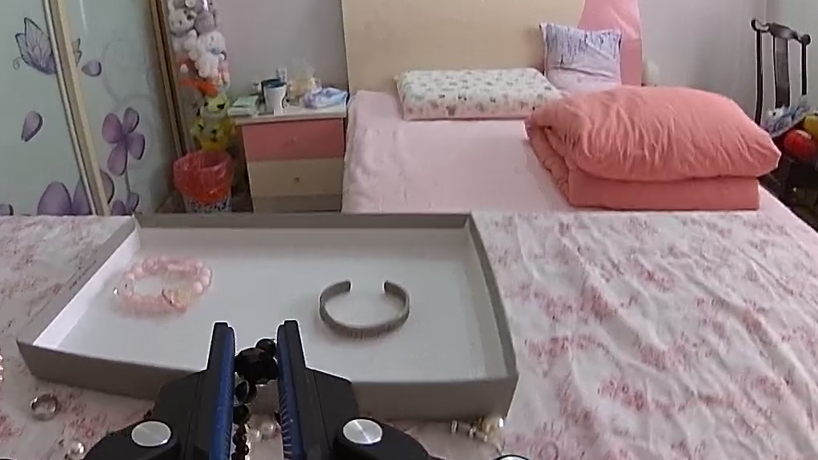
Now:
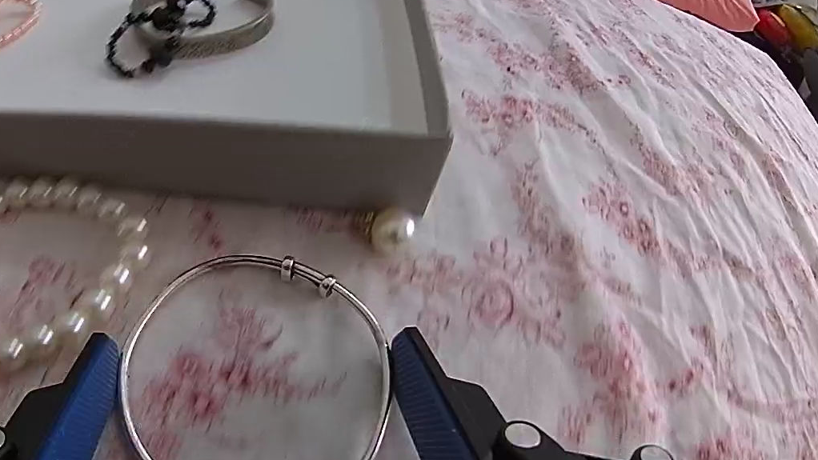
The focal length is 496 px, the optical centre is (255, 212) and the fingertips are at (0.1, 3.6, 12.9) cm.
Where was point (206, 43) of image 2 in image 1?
[374, 329]
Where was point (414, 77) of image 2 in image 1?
[496, 341]
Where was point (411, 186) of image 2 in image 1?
[500, 402]
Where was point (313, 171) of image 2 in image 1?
[451, 401]
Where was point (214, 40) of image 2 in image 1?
[379, 327]
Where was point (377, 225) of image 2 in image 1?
[484, 424]
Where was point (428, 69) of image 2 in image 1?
[504, 338]
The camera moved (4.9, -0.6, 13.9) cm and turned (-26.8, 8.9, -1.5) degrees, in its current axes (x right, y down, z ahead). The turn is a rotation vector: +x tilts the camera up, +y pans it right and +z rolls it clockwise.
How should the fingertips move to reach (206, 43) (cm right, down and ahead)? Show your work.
Same point in image 1: (374, 329)
Lens distortion: too large to triangulate
Depth ≈ 19.5 cm
Right of the camera ≈ -2.0 cm
Down from the camera ≈ -7.0 cm
Offset = (right, down, depth) - fingertips = (-2.0, -7.0, 19.5) - (0.1, 3.6, 12.9) = (-2.1, -10.6, 6.6) cm
Between the fingers? no
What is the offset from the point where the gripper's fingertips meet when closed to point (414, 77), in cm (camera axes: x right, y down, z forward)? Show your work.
Same point in image 1: (496, 341)
Lens distortion: too large to triangulate
Depth ≈ 16.6 cm
Right of the camera ≈ 5.7 cm
Down from the camera ≈ -4.9 cm
Offset = (right, down, depth) - fingertips = (5.7, -4.9, 16.6) - (0.1, 3.6, 12.9) = (5.6, -8.5, 3.7) cm
Between the fingers? no
